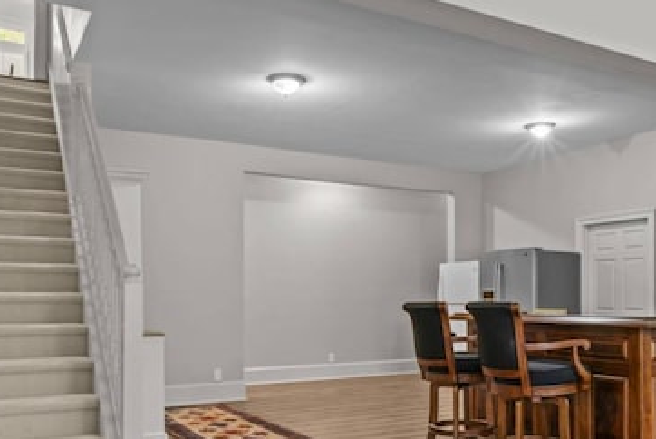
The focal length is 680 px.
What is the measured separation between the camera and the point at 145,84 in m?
5.72

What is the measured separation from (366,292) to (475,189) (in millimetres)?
2109

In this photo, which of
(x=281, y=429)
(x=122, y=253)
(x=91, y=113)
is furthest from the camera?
(x=281, y=429)

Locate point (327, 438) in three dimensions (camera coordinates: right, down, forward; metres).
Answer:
(-0.01, 1.71, 5.18)

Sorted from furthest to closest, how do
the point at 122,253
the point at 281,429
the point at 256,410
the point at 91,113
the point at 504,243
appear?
the point at 504,243
the point at 256,410
the point at 281,429
the point at 91,113
the point at 122,253

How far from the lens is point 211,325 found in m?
7.30

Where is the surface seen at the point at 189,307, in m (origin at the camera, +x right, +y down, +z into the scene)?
(-1.45, 0.94, 7.23)

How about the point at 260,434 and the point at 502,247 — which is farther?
the point at 502,247

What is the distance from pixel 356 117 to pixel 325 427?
2893mm

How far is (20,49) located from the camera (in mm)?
10838

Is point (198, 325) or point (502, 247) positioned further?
point (502, 247)

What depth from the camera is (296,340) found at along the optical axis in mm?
9018

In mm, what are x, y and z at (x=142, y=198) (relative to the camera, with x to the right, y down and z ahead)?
(-1884, -194, 7145)

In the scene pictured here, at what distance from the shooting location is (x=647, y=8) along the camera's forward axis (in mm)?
3706

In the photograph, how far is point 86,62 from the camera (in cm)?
530

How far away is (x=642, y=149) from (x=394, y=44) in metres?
3.65

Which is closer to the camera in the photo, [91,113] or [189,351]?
[91,113]

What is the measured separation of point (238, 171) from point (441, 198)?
3776 mm

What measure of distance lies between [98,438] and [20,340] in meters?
0.84

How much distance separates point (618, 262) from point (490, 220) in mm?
2206

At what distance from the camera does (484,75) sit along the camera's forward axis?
5228 millimetres

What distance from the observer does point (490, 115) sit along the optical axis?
6344 millimetres

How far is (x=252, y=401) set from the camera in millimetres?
7158
